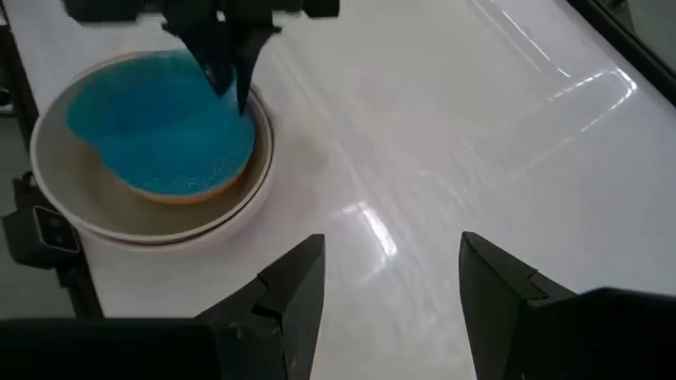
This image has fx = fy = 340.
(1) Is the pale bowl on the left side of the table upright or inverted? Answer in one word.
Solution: Upright
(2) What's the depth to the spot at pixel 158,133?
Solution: about 289 mm
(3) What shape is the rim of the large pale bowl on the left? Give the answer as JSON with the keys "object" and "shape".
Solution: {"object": "pale bowl rim", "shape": "round"}
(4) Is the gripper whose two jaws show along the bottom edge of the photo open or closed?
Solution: Open, jaws wide apart
